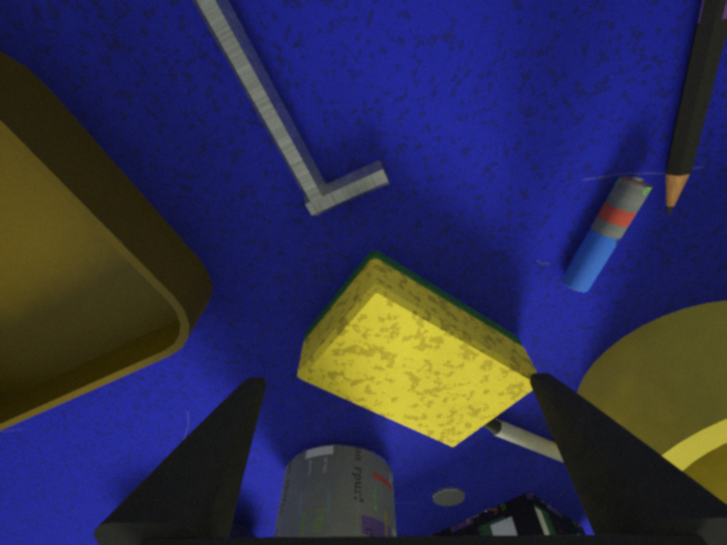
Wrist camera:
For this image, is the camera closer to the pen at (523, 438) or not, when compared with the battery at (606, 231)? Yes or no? no
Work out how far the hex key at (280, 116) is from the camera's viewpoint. roughly 0.113 m
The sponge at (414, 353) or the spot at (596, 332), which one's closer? the sponge at (414, 353)
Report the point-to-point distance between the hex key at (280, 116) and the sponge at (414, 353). roughly 0.094 m
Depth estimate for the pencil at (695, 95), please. roughly 0.111 m
